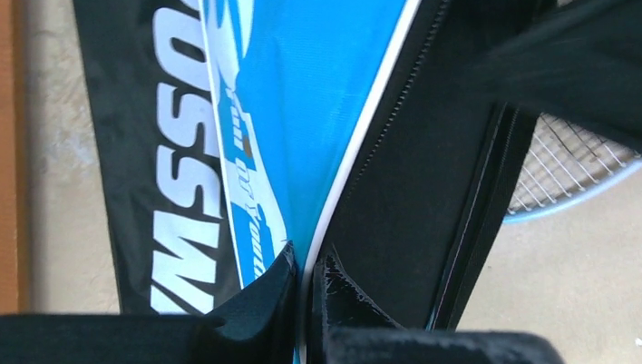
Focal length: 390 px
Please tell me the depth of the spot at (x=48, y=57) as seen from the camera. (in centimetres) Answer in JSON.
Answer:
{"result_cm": 27.9}
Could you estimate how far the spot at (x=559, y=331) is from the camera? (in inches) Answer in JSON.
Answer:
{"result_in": 11.1}
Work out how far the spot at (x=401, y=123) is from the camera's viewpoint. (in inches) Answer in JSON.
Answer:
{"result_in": 9.9}
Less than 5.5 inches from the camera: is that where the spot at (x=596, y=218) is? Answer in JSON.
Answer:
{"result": false}
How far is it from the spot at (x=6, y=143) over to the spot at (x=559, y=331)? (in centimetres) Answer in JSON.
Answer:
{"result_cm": 41.7}
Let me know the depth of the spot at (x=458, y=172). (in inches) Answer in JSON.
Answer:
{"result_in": 10.0}
